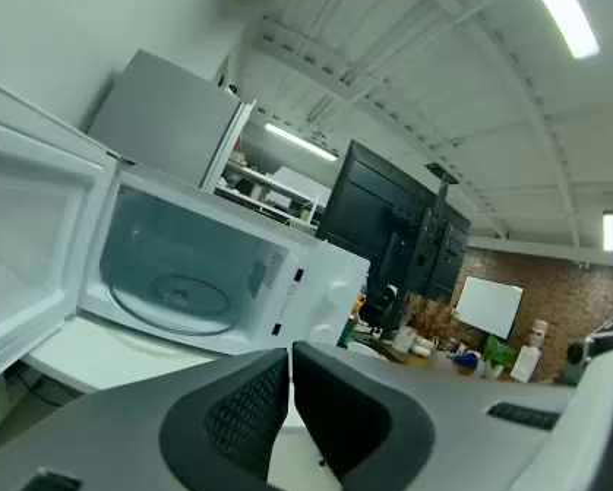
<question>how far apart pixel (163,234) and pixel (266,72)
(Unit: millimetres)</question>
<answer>roughly 2643 millimetres</answer>
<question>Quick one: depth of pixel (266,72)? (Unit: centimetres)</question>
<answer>The depth is 218.6 centimetres.</answer>
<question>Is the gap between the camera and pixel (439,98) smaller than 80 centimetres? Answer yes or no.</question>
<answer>No</answer>
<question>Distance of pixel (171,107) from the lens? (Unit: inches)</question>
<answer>27.1 inches or so.</answer>
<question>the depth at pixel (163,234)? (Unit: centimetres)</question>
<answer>About 50.3 centimetres from the camera.</answer>
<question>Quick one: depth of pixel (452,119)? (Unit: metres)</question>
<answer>It's about 2.050 metres away.</answer>
